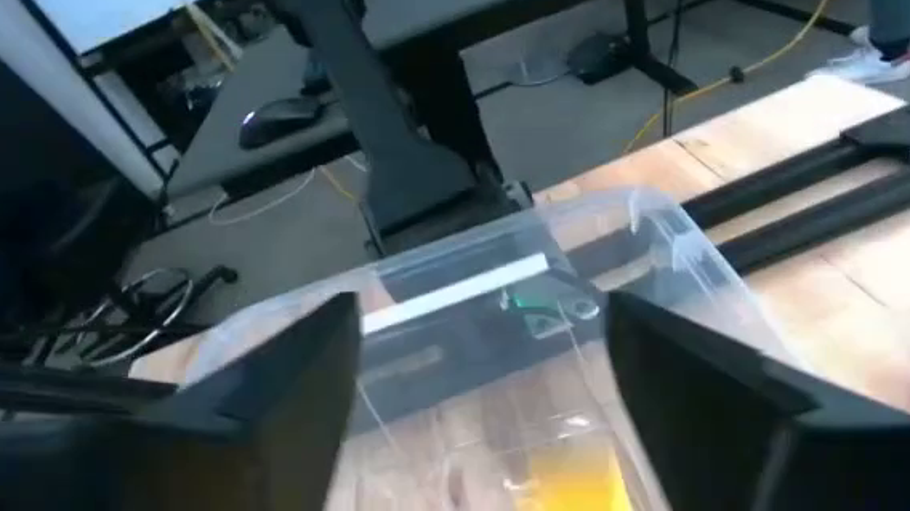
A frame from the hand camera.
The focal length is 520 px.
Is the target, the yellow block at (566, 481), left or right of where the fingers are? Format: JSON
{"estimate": "right"}
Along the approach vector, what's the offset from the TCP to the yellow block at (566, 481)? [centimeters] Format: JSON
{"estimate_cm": 13.7}
